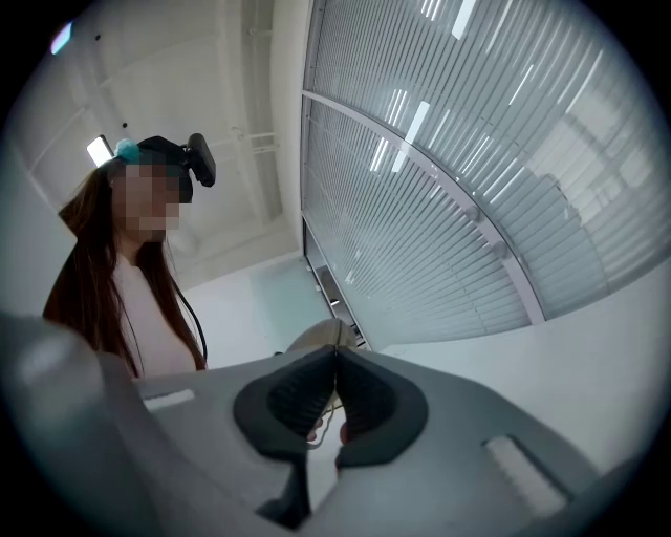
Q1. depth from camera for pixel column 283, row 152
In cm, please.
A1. 150 cm.

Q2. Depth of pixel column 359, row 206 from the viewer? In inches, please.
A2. 29 in.

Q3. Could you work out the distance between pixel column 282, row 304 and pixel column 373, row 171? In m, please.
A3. 1.99 m.

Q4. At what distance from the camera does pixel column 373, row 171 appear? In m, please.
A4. 0.57 m.

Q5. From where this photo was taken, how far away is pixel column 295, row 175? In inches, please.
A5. 54 in.

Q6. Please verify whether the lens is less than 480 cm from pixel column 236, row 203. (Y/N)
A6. Y.

